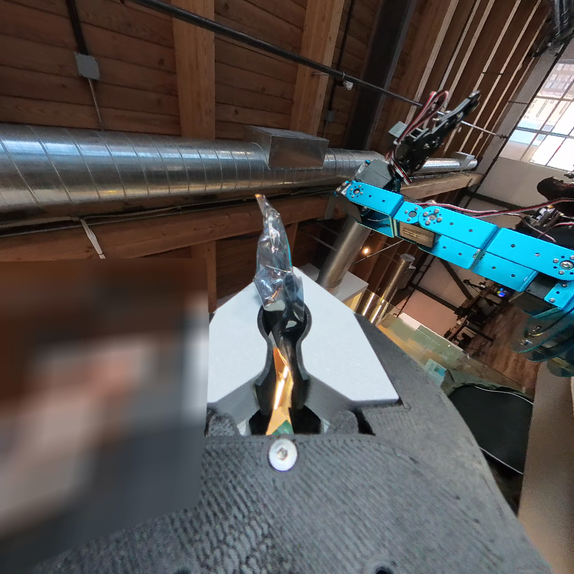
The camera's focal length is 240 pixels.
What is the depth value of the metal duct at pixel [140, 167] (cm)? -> 130.4 cm
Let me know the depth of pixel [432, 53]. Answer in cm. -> 317.5 cm
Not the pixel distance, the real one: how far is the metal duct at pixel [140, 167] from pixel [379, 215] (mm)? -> 1455 mm
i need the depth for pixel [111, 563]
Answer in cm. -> 3.8 cm
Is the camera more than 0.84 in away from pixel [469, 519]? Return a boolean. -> True
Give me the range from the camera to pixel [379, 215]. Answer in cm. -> 31.9 cm
